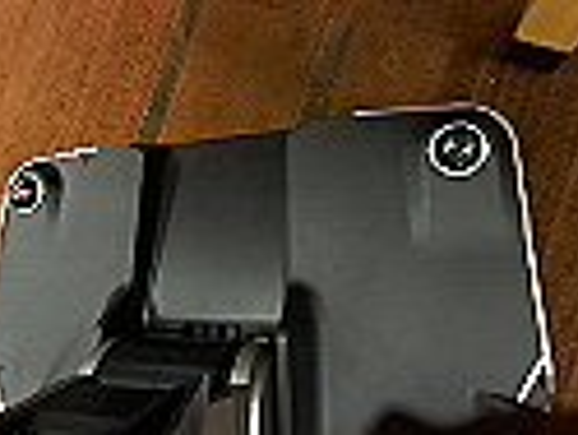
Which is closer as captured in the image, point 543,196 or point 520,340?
point 520,340

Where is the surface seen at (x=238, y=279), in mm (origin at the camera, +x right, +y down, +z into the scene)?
(-59, 72, 480)

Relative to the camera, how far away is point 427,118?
1.393 feet

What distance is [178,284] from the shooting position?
0.50 metres

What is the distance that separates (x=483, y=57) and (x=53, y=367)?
76.5 cm

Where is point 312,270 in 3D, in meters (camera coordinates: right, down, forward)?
(0.023, 0.054, 0.423)

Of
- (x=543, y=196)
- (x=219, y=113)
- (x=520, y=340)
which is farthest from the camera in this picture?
(x=219, y=113)

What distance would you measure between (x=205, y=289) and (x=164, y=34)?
1.964 feet

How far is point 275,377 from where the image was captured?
1.184 feet

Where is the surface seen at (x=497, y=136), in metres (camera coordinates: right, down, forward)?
(0.197, -0.077, 0.402)

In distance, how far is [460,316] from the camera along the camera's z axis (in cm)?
38.7

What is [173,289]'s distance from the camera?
50.3cm

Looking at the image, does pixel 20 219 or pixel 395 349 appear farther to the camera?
pixel 20 219

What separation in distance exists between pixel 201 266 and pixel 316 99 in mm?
366

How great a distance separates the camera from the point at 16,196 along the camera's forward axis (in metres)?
0.55

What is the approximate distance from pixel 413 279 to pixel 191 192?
0.960ft

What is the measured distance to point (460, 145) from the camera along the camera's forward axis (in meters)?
0.40

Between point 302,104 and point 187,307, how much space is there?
41.9cm

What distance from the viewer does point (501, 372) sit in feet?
1.22

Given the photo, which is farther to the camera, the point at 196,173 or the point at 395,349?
the point at 196,173

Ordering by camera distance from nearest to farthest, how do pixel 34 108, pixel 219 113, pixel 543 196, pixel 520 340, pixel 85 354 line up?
pixel 520 340
pixel 85 354
pixel 543 196
pixel 219 113
pixel 34 108

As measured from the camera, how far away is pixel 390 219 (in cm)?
41.8

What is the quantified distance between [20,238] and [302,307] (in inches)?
15.75
